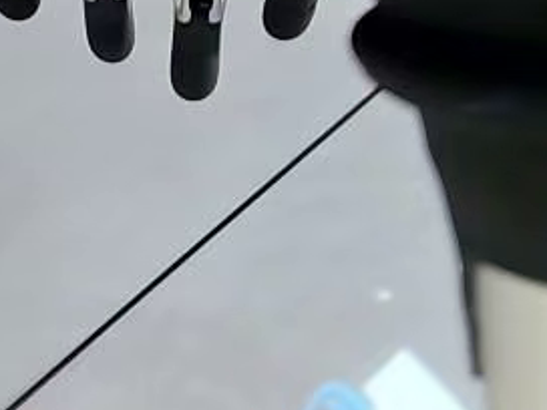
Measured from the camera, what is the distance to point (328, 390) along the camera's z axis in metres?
0.521

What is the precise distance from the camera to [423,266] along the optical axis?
1.867ft

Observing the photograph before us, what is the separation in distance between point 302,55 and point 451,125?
0.528 meters

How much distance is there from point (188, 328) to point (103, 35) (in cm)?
33.5

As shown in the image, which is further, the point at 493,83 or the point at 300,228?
the point at 300,228

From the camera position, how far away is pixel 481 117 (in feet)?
0.264

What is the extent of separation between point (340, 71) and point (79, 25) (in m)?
0.248

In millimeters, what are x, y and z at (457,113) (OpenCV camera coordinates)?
(22, -11, 81)

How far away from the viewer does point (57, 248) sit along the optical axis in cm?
49.0

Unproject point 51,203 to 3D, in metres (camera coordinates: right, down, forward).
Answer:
(-0.182, 0.000, 0.498)

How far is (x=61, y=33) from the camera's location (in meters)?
0.539

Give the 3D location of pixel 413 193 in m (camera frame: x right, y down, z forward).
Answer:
(0.120, -0.011, 0.584)

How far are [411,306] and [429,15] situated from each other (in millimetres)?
499

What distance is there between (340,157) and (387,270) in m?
0.104

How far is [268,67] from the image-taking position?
1.914ft

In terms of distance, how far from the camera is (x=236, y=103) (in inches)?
22.22

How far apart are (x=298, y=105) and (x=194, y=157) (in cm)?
11.1

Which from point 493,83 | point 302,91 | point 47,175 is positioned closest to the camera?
point 493,83

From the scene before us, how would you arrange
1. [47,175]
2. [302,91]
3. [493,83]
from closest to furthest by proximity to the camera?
[493,83]
[47,175]
[302,91]

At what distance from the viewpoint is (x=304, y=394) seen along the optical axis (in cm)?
51.5

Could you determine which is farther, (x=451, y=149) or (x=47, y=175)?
(x=47, y=175)

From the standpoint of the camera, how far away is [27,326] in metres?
0.470
